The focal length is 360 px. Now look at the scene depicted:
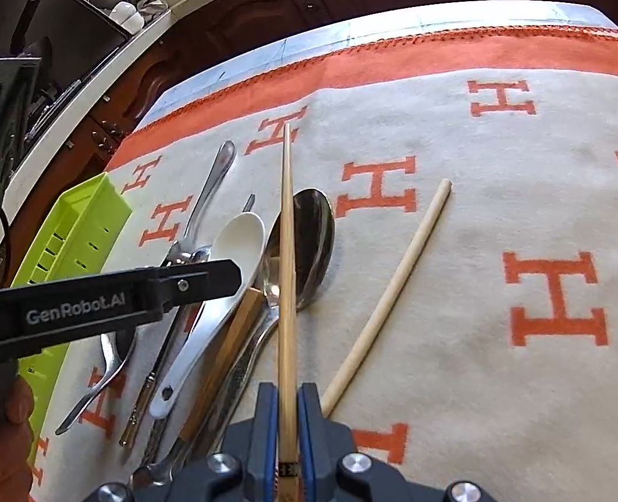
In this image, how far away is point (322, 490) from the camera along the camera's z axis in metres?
0.066

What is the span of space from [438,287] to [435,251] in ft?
0.064

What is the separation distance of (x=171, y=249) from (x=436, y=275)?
160 millimetres

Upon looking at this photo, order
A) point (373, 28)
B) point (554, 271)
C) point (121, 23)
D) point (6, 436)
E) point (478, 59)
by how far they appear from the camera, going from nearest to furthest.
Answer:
point (6, 436) < point (554, 271) < point (478, 59) < point (373, 28) < point (121, 23)

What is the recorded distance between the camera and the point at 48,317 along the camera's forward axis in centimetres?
7.9

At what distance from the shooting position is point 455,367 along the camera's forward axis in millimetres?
127

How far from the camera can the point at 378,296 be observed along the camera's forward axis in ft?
0.524

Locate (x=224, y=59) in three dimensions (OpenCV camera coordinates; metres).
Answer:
(-0.214, -0.524, 0.841)

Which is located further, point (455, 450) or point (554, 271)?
point (554, 271)

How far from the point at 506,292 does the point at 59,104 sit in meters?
0.889

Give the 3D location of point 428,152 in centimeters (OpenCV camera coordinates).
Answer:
(7.1, -6.0, 19.9)

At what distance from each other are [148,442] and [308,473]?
13.6 centimetres

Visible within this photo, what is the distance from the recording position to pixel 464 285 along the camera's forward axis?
0.146 m

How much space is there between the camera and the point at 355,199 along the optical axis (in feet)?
0.655

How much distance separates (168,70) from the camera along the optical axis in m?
0.730

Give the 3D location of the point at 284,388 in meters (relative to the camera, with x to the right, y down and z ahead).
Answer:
(-0.008, 0.047, 0.115)

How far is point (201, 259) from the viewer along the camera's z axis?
221mm

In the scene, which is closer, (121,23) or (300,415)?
(300,415)

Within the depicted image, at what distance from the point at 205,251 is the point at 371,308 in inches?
4.72

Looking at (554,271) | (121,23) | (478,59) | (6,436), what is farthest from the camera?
(121,23)

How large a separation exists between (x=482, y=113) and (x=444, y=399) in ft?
0.584

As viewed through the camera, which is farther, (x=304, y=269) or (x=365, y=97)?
(x=365, y=97)

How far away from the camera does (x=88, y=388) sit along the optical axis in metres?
0.208
